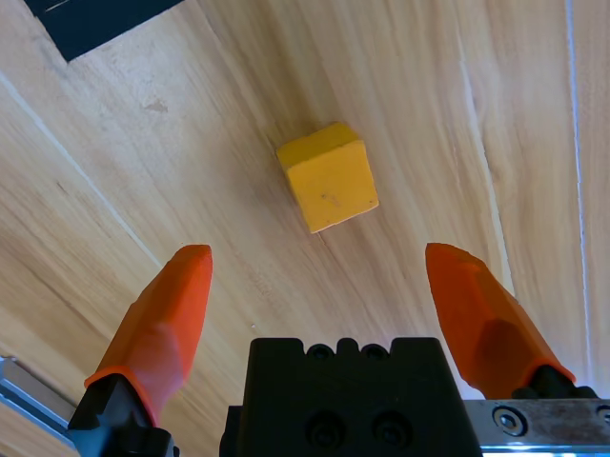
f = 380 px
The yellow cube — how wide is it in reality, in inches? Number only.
1.6

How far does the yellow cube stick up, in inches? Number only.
1.5

